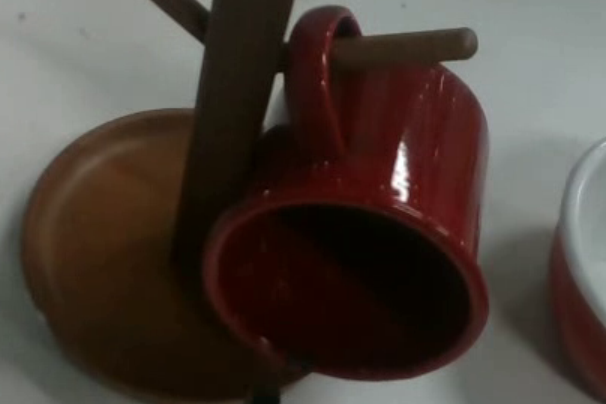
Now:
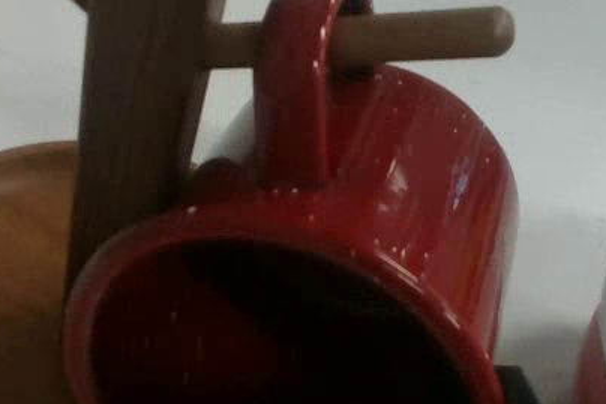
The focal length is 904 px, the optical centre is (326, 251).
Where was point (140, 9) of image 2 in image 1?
[239, 46]
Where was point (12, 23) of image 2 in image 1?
[94, 13]
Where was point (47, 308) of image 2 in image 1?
[158, 238]
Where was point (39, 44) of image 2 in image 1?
[117, 29]
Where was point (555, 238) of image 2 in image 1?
[536, 157]
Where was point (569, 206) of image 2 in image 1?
[547, 130]
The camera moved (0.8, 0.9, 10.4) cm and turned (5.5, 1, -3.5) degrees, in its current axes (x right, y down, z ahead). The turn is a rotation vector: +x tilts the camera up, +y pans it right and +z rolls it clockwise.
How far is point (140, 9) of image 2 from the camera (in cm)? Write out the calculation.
In image 1: (239, 46)
Lens distortion: small
Without the rotation = (239, 46) rotated by (-5.5, -1, 3.5) degrees = (235, 130)
Shift in y = 130 - 9 = 121 px
Pixels from centre = 130 - 251 = -121 px
Depth = (focal length · move down - pixels from centre · move ahead) / shift = (904 · 0.9 - (-121) · 10.4) / 121 = (813.6 - (-1258.4)) / 121 = 2072 / 121 = 17.1 cm
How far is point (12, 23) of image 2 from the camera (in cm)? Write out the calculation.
In image 1: (94, 13)
Lens distortion: small
Without the rotation = (94, 13) rotated by (-5.5, -1, 3.5) degrees = (94, 89)
Shift in x = 94 - 12 = 82 px
Pixels from centre = 94 - 326 = -232 px
Depth = (focal length · move right - pixels from centre · move ahead) / shift = (904 · 0.8 - (-232) · 10.4) / 82 = (723.2 - (-2412.8)) / 82 = 3136 / 82 = 38.2 cm
